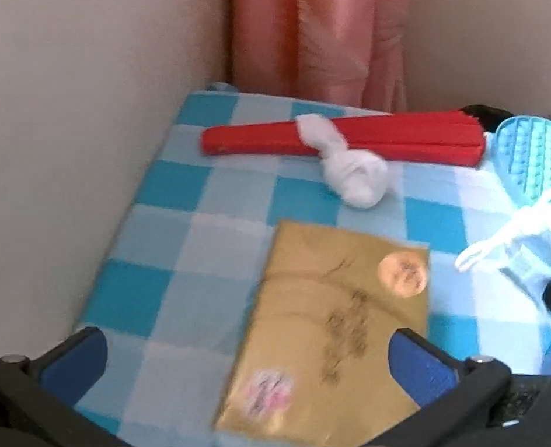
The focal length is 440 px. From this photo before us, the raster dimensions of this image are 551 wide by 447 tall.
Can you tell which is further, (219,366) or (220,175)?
(220,175)

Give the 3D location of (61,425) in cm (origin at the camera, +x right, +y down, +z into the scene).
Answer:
(-3.7, 3.6, 6.4)

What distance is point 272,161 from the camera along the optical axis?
384 mm

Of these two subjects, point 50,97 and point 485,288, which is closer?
point 50,97

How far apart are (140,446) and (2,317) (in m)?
0.106

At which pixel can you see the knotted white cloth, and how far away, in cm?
(355, 176), 34.0 cm

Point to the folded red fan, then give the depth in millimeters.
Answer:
(352,135), 394 millimeters

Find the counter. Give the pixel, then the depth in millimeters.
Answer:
(166, 211), 338 millimeters

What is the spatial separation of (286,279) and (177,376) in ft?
0.305

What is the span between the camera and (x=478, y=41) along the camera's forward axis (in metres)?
0.975

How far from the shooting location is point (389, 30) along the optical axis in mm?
544

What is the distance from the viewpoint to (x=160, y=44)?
0.343 metres

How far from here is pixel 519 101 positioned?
1067 mm

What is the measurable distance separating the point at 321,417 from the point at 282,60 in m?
0.487

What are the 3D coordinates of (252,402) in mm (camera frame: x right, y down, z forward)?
(-10, 80, 184)

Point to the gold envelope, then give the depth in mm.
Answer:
(329, 339), 206 mm

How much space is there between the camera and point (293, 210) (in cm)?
34.7

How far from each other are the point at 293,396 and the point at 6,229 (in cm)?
15.8

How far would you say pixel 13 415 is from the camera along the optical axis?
0.071 m

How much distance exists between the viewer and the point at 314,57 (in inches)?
19.36

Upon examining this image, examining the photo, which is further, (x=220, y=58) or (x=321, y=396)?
(x=220, y=58)
